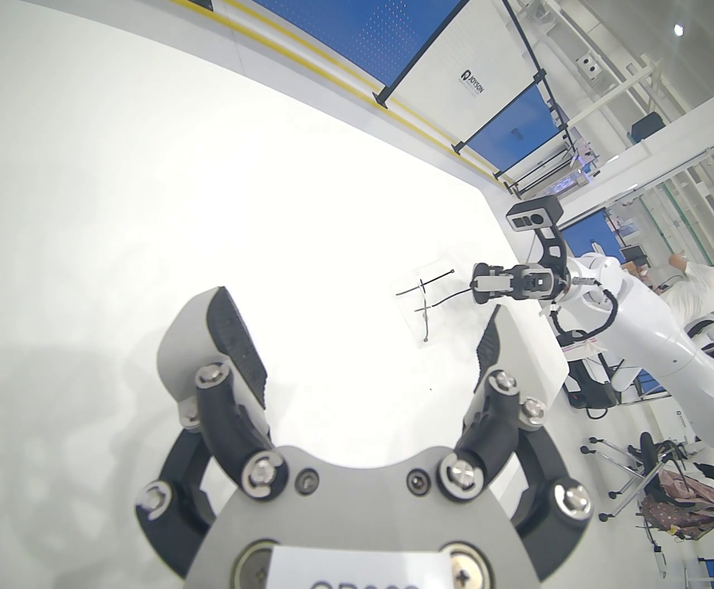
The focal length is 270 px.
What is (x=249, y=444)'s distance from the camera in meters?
0.07

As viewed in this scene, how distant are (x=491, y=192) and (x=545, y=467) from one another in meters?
4.25

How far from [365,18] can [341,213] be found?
2.29 m

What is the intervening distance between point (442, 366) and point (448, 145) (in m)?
3.63

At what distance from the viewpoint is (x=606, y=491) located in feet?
6.70

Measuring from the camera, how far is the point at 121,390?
0.13 m

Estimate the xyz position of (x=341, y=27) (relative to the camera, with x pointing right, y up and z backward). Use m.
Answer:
(-0.141, 1.873, -1.756)

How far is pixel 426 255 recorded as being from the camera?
0.44 m

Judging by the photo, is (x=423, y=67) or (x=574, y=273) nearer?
(x=574, y=273)

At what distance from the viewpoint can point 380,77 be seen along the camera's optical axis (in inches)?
85.20

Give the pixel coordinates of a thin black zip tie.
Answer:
[447,297]

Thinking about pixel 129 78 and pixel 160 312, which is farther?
pixel 129 78

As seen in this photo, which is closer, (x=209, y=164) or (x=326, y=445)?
(x=326, y=445)

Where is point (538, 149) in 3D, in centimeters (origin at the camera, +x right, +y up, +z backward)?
(256.8, 212.2, -373.4)

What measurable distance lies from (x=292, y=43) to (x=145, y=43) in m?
2.29

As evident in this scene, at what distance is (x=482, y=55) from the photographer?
224.6 centimetres

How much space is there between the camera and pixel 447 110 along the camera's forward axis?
2.75 m

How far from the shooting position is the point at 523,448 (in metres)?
0.08
